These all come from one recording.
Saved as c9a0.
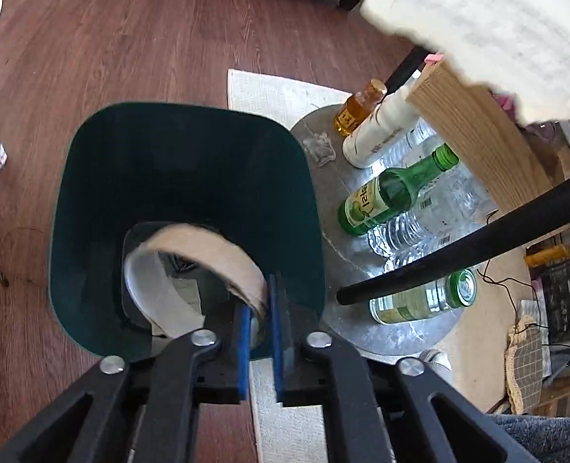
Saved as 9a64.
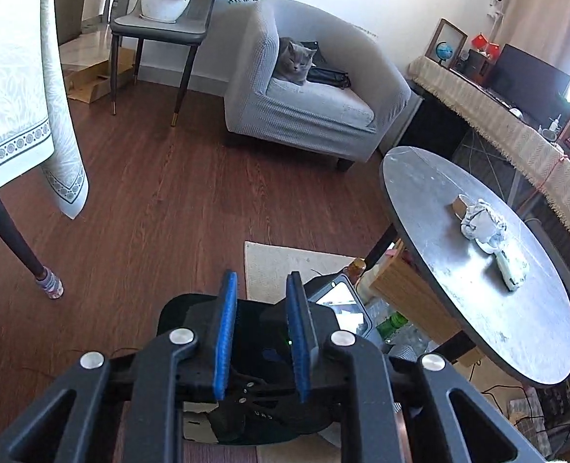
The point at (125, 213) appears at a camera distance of 81.9 centimetres.
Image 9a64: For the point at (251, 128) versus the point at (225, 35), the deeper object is the point at (225, 35).
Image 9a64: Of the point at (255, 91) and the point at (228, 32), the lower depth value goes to the point at (255, 91).
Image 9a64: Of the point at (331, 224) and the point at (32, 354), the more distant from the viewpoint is the point at (331, 224).
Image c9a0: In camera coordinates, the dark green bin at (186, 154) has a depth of 32.6 centimetres.
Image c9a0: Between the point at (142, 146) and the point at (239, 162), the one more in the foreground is the point at (142, 146).
